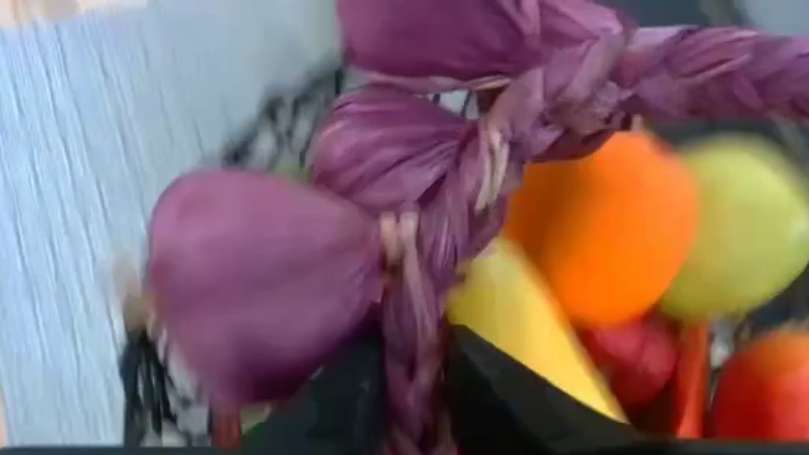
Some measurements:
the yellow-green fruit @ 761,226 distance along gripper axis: 7 centimeters
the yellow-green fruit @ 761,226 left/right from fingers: 14 centimeters to the right
